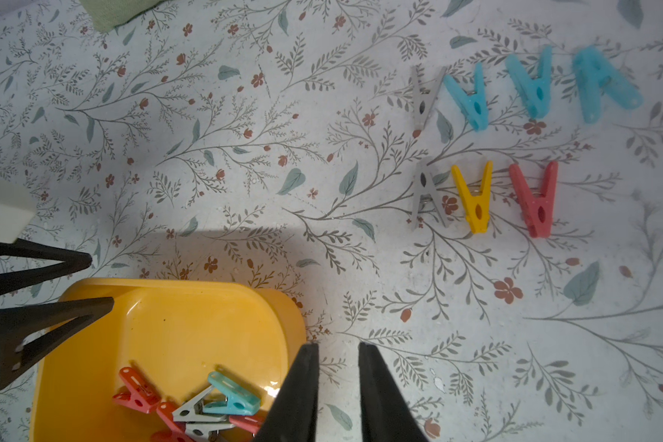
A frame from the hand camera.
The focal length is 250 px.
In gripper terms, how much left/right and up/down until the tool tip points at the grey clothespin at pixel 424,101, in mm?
75 millimeters to the right and 74 millimeters up should do it.
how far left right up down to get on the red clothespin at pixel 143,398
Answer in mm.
Roughly 197 millimeters to the left and 176 millimeters down.
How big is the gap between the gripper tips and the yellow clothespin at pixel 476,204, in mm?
Approximately 163 millimeters.
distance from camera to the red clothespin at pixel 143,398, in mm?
Roughly 251 millimeters.
